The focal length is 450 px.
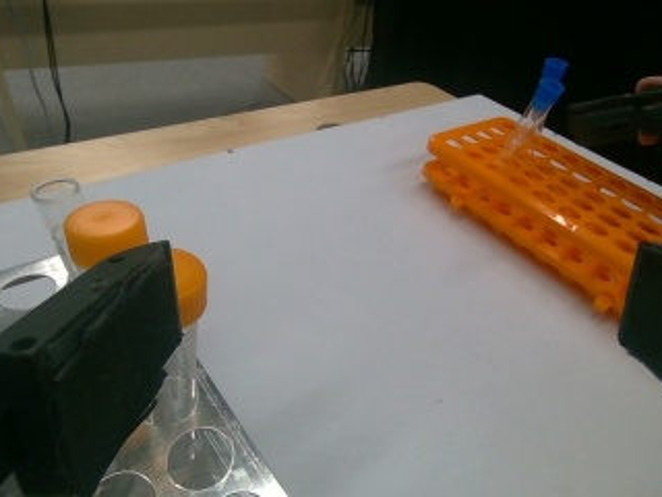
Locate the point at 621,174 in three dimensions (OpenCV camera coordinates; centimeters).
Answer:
(33.0, -8.3, 49.2)

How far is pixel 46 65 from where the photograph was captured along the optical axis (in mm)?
1306

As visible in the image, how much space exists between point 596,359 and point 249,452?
0.805 feet

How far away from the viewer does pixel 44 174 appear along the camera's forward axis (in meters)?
0.384

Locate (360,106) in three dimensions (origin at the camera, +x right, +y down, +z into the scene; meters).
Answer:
(0.040, -0.187, 0.591)

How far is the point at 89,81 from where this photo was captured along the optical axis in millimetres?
1966

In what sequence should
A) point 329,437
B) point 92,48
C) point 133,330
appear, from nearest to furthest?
point 133,330
point 329,437
point 92,48

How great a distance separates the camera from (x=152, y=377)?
0.079m

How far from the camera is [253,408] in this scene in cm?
22.7

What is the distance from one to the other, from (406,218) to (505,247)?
84mm

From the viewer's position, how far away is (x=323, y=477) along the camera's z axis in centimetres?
20.6

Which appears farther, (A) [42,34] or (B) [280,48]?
(B) [280,48]

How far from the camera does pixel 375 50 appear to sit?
1.453 meters

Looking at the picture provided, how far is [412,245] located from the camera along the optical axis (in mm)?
349

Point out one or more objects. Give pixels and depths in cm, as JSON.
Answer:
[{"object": "orange caps", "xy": [106, 228], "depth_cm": 12.6}]

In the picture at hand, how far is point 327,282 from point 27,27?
4.493ft

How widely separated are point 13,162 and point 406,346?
1.189ft

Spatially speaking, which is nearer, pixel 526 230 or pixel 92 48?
pixel 526 230
